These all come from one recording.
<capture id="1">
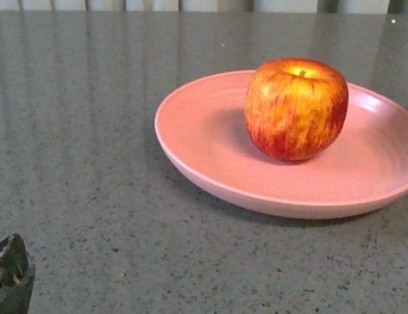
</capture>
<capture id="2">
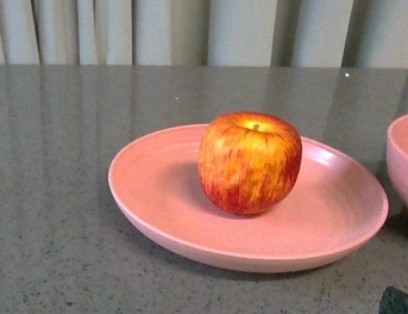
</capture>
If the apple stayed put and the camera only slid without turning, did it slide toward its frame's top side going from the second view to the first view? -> No
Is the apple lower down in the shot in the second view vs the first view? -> Yes
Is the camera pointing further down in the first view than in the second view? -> Yes
